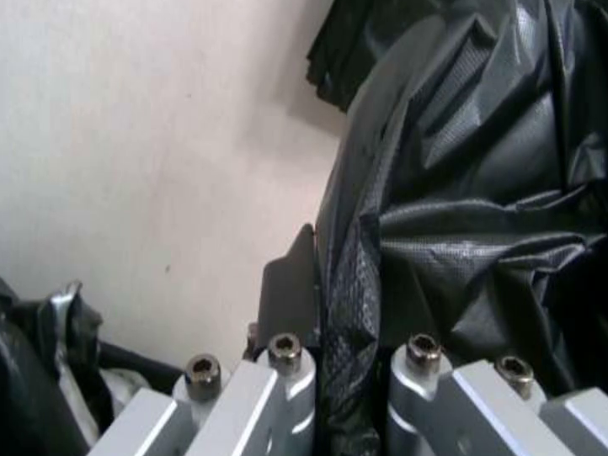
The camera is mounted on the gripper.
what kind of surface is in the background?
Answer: it's a plain, pale off-white surface with a few small dark specks.
I need to know: is point column 59, row 160 nearer the camera than point column 369, row 359 is?
Answer: no
Roughly how much farther back than point column 375, row 210 is the bag at column 510, row 168? Report lengths in cm. Round it. Answer in a sentence.
Answer: The bag at column 510, row 168 is farther from the camera than point column 375, row 210 by 4 centimeters.
Point column 18, row 384 or point column 289, row 117, which one's closer? Answer in a sentence.
Answer: Out of point column 289, row 117 and point column 18, row 384, closest to the camera is point column 18, row 384.
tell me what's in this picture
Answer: a metal gripper with bolted joints is holding a bunched-up part of a shiny black plastic bag, with more dark plastic nearby on a pale surface.
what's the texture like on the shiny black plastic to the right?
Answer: it's wrinkled, with a fine grid of tiny bumps embossed across it.
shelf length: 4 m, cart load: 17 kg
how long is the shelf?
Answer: 4 m
